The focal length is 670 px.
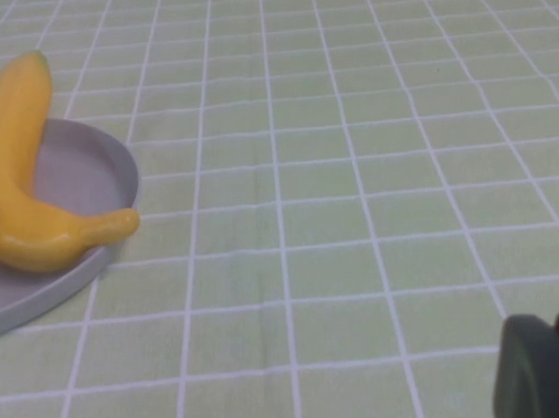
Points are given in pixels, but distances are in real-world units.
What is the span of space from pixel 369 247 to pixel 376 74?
0.741ft

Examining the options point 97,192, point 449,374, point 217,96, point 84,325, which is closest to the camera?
point 449,374

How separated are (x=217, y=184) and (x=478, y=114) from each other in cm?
20.1

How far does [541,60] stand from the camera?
557mm

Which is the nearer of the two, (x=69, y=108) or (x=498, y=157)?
(x=498, y=157)

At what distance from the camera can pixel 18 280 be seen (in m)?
0.380

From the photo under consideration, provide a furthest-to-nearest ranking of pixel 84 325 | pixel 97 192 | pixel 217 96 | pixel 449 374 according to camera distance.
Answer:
pixel 217 96 > pixel 97 192 > pixel 84 325 > pixel 449 374

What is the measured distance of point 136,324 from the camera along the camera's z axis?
0.345 m

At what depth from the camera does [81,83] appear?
0.588 meters

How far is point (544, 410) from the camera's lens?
0.084 metres

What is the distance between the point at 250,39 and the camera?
2.096 ft

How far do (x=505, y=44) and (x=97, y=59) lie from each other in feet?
1.190

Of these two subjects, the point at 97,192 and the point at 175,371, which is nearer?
the point at 175,371

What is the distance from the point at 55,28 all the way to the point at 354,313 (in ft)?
1.647

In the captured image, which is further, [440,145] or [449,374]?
[440,145]

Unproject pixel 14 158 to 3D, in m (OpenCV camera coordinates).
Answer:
(-0.158, -0.030, 0.410)

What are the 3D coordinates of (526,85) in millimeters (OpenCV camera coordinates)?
(191, -96, 523)

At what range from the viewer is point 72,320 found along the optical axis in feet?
1.153

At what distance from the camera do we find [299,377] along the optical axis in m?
0.309

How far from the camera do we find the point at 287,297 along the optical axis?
35.3 centimetres

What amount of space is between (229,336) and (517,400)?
0.254 meters

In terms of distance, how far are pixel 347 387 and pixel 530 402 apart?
0.731 feet

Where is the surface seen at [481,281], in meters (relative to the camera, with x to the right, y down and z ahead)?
(0.107, 0.039, 0.351)
